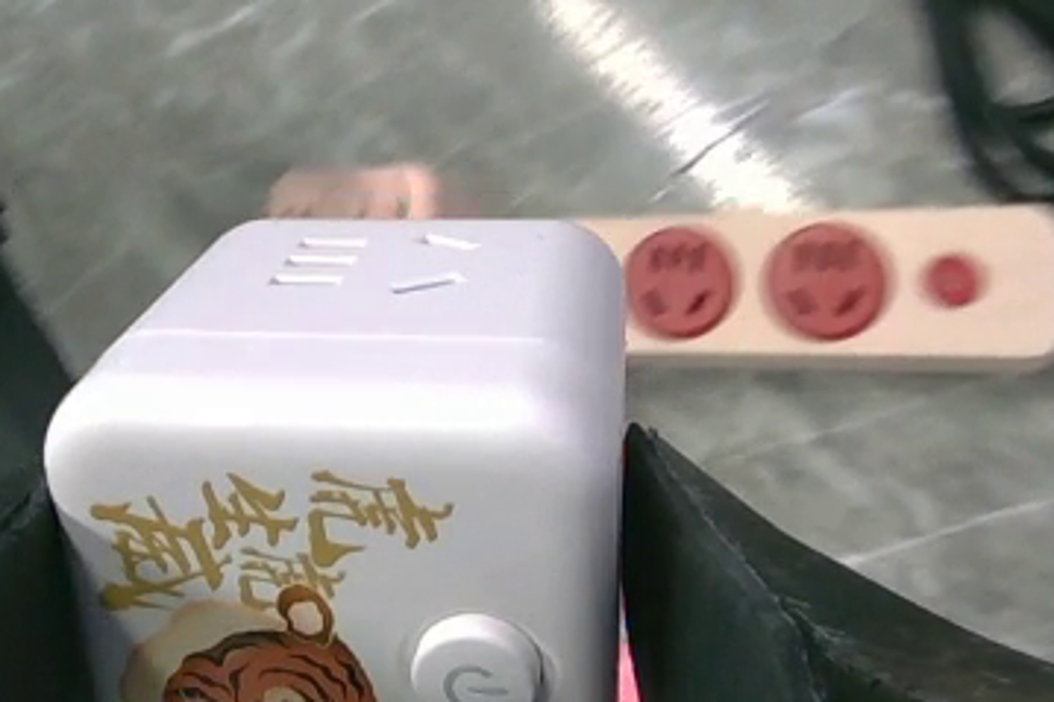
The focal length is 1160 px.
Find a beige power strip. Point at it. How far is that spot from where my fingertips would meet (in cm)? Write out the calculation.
Where the fingertips would meet: at (367, 451), depth: about 14.9 cm
Beige power strip: at (920, 286), depth: about 34.2 cm
Ahead = object depth - fingertip depth = 34.2 - 14.9 = 19.3 cm
Right of the fingertips: about 15.7 cm
Down from the fingertips: about -2.5 cm
Straight-line distance = sqrt(ahead^2 + right^2 + down^2) = sqrt(19.3^2 + 15.7^2 + (-2.5)^2) = 25.0 cm
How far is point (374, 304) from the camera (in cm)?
12.8
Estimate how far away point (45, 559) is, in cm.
11.5
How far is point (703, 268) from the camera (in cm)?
36.5
